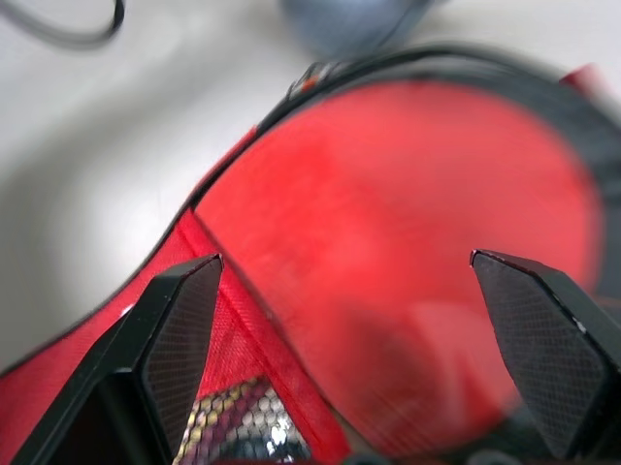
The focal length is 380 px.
Seen from the camera, the spot at pixel x=533, y=327 lies at a depth of 3 inches.
The range from the camera to the spot at pixel x=549, y=299 is 3 inches.
From the lens, the spot at pixel x=513, y=323 is about 3 inches away.
The 3D distance between the spot at pixel x=577, y=446 and the spot at pixel x=549, y=299 comes to 1 inch.
The segment joining the spot at pixel x=513, y=323 and the spot at pixel x=595, y=324 has a length of 1 inch.
